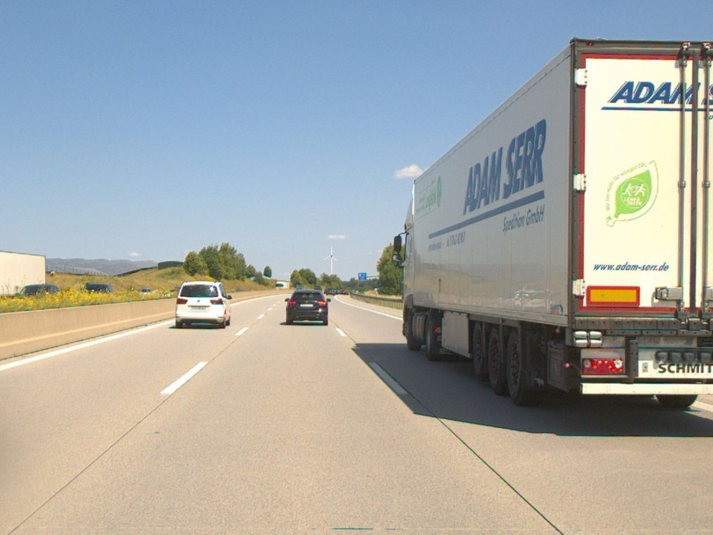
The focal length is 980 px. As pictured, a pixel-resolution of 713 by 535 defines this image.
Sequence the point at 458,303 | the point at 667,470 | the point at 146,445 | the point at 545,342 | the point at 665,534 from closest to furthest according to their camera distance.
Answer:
the point at 665,534 < the point at 667,470 < the point at 146,445 < the point at 545,342 < the point at 458,303

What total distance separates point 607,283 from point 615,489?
227 cm

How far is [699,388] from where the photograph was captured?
12420 mm

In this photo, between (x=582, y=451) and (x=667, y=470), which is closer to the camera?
(x=667, y=470)

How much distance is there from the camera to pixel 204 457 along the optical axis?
8.80 metres

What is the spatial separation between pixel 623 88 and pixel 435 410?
4739 mm

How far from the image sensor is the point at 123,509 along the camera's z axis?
6666mm

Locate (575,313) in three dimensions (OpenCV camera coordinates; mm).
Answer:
(2261, 453, 10248)

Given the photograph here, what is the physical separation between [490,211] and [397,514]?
8672mm

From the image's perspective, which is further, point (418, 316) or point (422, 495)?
point (418, 316)

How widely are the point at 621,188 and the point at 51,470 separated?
18.7ft

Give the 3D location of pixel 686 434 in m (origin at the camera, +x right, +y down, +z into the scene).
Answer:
(3.48, 1.69, 10.48)

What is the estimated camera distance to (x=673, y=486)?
785 centimetres

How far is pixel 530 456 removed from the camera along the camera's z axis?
9098 mm

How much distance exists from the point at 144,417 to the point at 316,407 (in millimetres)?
2312

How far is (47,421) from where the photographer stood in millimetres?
10890

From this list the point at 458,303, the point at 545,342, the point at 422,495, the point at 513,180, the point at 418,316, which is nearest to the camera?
the point at 422,495

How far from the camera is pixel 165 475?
7.91 m

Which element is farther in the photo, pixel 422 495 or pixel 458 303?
pixel 458 303

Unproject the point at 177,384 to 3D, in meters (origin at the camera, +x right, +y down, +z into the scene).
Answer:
(-2.81, 1.75, 15.28)

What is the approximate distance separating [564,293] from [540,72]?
9.02ft

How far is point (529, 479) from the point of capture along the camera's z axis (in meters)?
7.95

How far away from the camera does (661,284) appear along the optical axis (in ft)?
31.0
